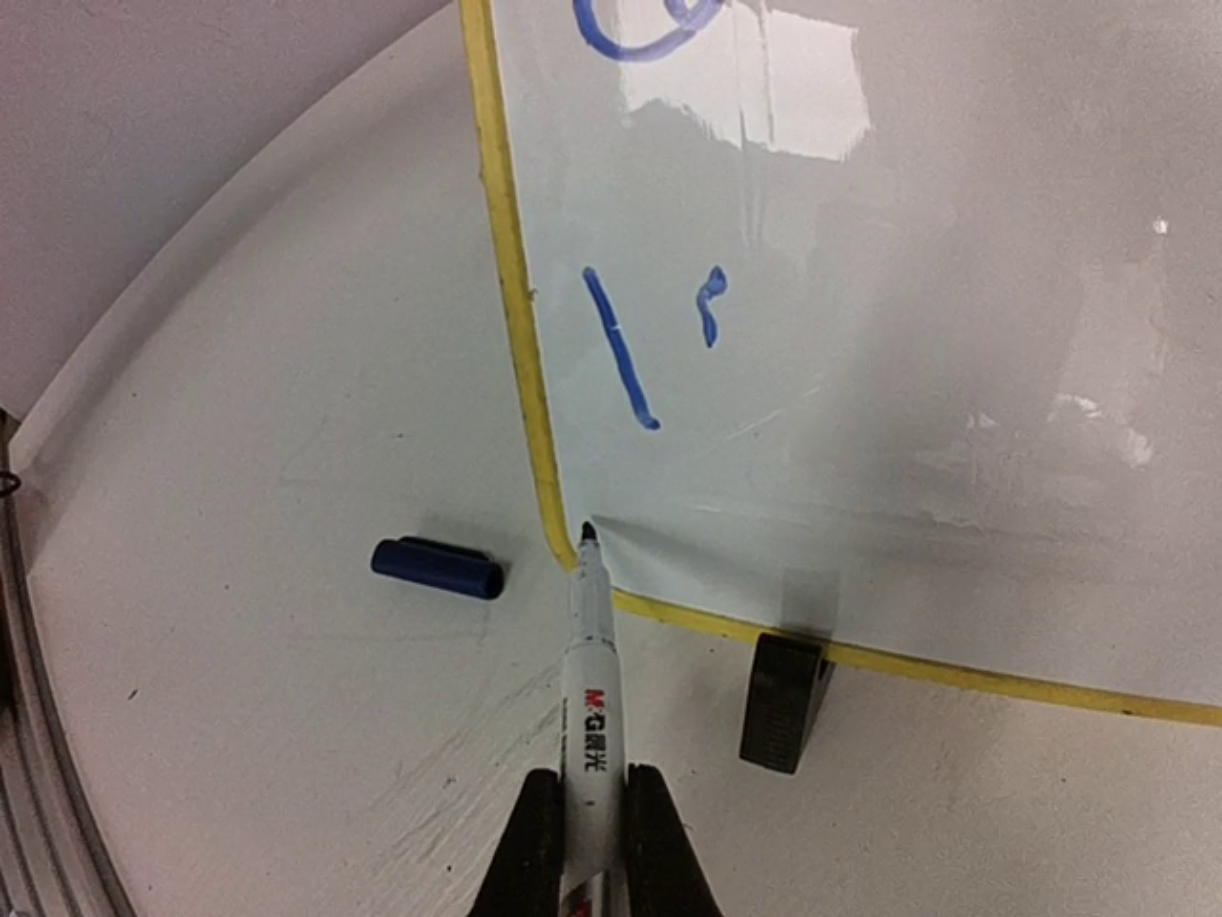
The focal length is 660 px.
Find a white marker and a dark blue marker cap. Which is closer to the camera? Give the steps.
White marker: pixel (592, 744), depth ≈ 9.5 cm
Dark blue marker cap: pixel (451, 568), depth ≈ 18.7 cm
Compare the depths: 9.5 < 18.7
Closer to the camera: white marker
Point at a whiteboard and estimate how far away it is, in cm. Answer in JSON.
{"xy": [871, 291], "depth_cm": 9.2}
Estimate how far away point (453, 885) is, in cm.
14.8
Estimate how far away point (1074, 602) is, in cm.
10.0
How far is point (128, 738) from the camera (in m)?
0.204
